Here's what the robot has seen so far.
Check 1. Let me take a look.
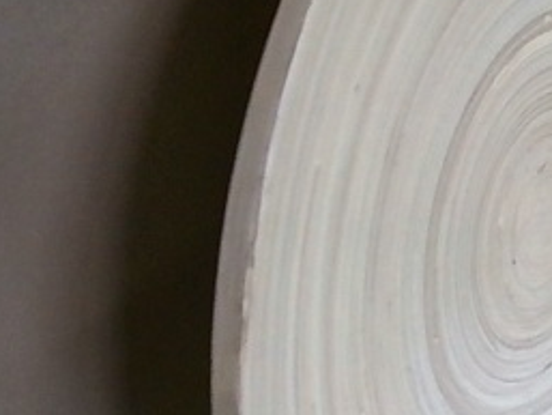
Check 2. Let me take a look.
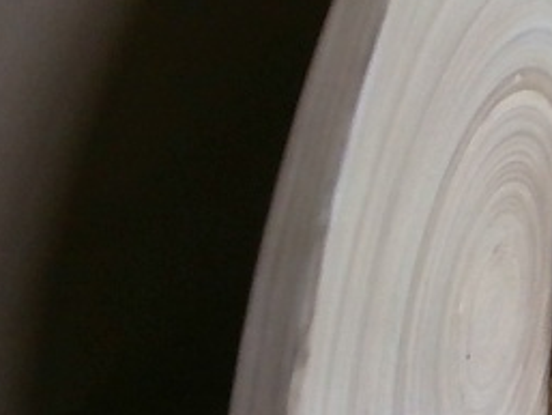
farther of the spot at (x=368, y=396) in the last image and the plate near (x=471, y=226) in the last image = plate near (x=471, y=226) in the last image
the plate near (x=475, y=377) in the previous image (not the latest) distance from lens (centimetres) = 23.8
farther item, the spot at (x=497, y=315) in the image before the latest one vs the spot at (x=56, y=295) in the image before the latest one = spot at (x=497, y=315) in the image before the latest one
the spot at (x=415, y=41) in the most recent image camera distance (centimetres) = 13.5
